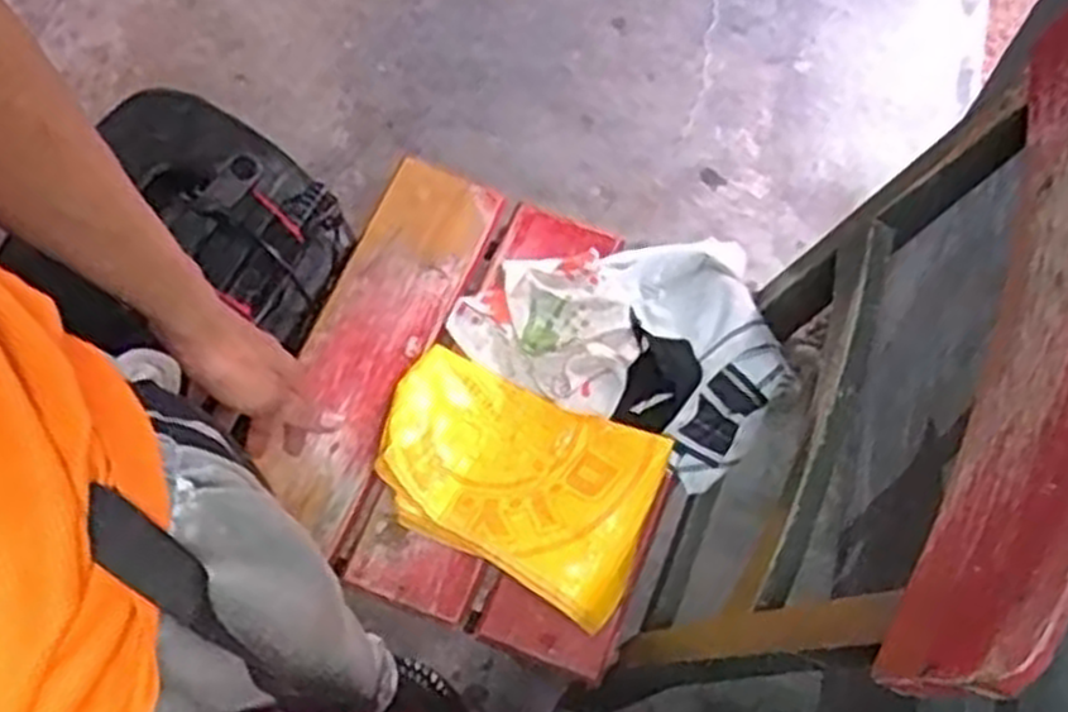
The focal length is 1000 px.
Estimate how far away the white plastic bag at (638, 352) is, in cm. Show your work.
Edges: (500, 262), (759, 424)
Real span ≈ 28.9 cm
Apparent span = √((759 - 500)² + (424 - 262)²) = 305 px
Distance from the camera = focal length · real span / apparent span = 1000 · 28.9 / 305 = 94.8 cm
